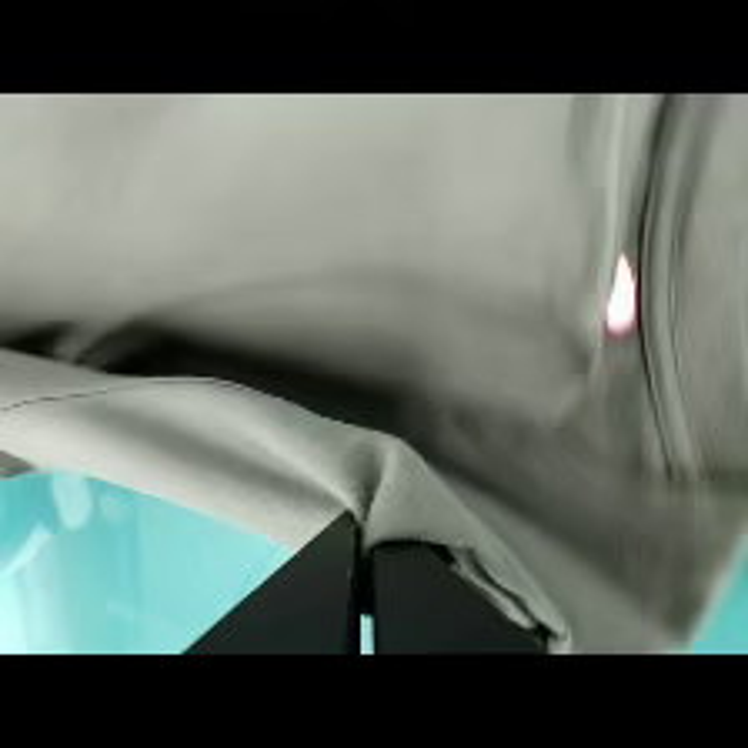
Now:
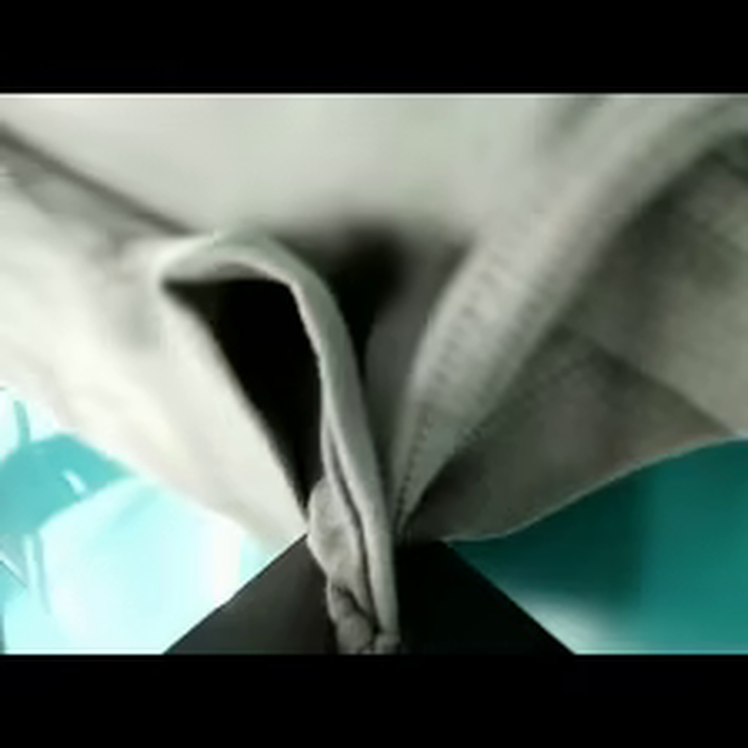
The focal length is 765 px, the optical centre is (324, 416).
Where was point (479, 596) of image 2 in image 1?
on the gripper
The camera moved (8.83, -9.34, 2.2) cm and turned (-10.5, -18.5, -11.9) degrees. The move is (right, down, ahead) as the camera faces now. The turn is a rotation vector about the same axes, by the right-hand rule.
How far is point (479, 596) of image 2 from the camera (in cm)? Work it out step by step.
Same point in image 1: it moves with the camera, so can't triangulate
Estimated depth ≈ 12.3 cm
